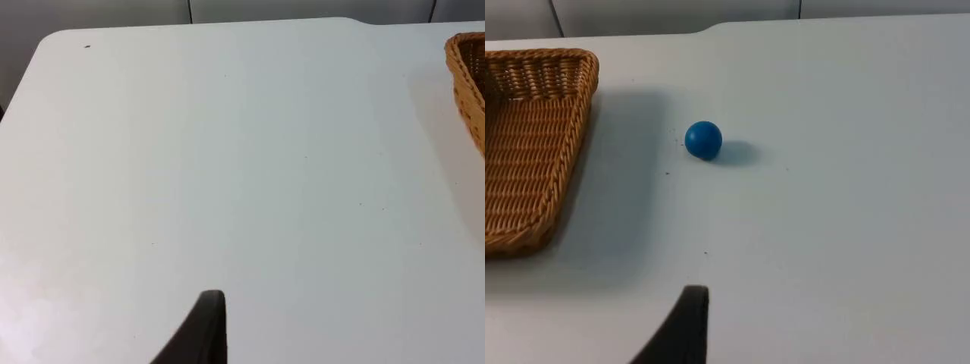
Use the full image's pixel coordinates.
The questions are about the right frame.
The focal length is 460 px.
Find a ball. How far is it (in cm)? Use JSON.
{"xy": [703, 140], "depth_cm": 49.9}
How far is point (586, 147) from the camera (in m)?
0.55
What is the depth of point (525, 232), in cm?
41.6
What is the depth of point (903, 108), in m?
0.56
